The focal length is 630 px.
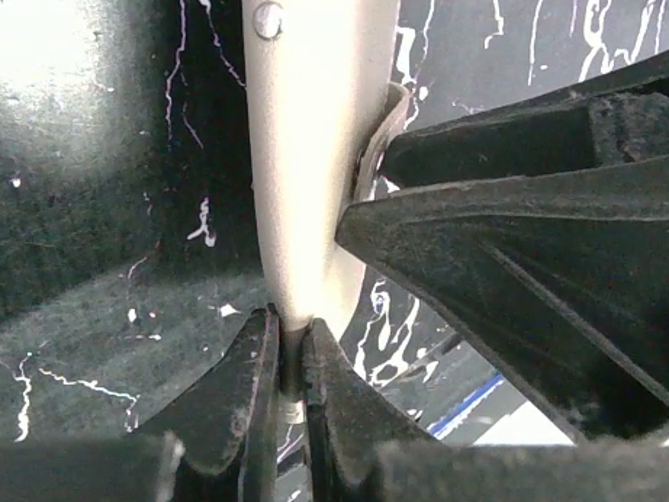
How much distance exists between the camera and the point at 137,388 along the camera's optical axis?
0.603 feet

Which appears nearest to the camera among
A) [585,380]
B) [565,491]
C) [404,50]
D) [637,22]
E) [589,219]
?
[565,491]

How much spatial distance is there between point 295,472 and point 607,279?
197 millimetres

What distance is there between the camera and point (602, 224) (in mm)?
119

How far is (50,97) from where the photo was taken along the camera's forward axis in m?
0.126

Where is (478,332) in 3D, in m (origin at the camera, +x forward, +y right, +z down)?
(0.145, 0.032, 0.019)

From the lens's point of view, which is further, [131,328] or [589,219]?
[131,328]

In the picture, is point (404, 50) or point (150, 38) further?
point (404, 50)

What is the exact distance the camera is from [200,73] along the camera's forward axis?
149mm

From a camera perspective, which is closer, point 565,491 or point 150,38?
point 565,491

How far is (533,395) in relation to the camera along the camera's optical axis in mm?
142

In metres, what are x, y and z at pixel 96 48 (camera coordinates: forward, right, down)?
(0.129, -0.050, -0.043)

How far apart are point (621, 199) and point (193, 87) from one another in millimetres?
97

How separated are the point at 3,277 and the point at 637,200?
0.425 feet

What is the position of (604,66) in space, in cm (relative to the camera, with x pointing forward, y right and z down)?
(30.6, 12.9, -8.9)

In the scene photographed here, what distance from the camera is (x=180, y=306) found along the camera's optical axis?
0.181 meters

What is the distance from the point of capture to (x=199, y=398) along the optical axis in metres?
0.092

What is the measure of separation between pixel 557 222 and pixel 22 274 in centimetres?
11.6

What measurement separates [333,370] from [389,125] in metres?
0.078

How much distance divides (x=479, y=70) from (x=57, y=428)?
185 millimetres

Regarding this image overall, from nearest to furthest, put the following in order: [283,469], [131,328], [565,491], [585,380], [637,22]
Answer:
[565,491]
[585,380]
[131,328]
[283,469]
[637,22]

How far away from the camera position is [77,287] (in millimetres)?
152

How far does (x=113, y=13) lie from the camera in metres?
0.127
